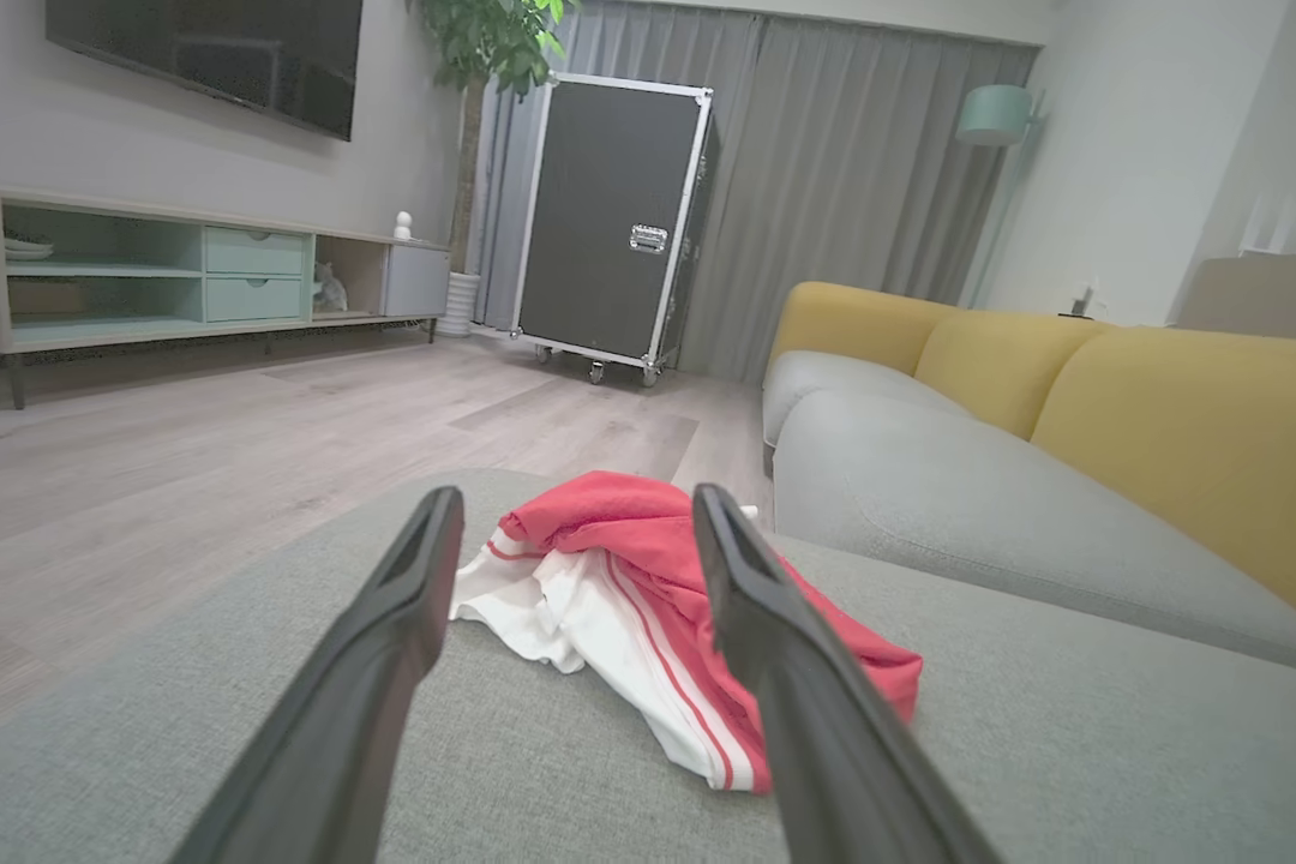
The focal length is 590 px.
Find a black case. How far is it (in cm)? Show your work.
Location: (617, 227)
Opposite edges: (528, 215), (682, 240)
Size in the image = sqrt((682 - 528)^2 + (240 - 215)^2) = 156 px
Actual size ≈ 70.9 cm
Depth = focal length * actual size / size in the image = 590 * 70.9 / 156 = 268.1 cm
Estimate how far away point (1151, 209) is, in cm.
170.0
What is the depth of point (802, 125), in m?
3.269
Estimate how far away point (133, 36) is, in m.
1.569
